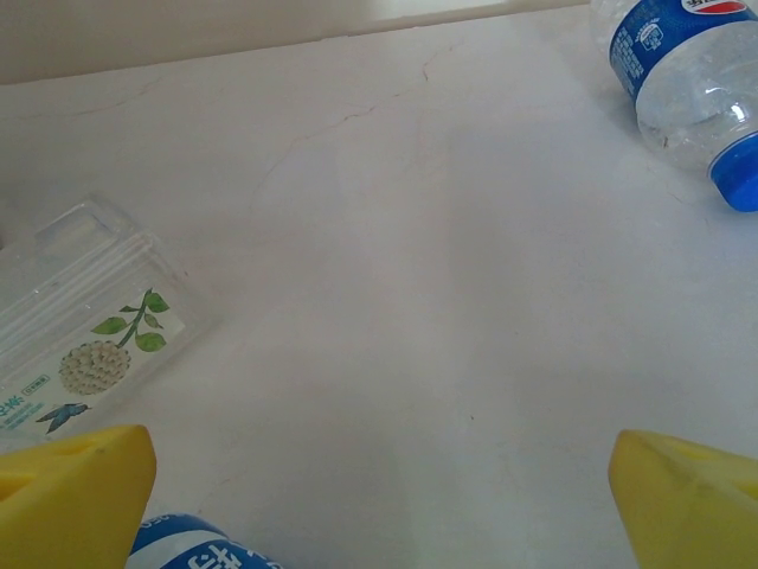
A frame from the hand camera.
Q1. If the blue label at column 659, row 24 were slid straight up to the top edge of the photo, would it still be in the left half?
A1. No

Q2. To move the blue-capped bottle at column 682, row 56 farther from the middle of the picture, which way would it have to go, right or left?
A2. Right

Q3. Which sideways direction, right or left, would not bring the gripper nearer to the blue-capped bottle at column 682, row 56 as the camera sees it?
A3. Left

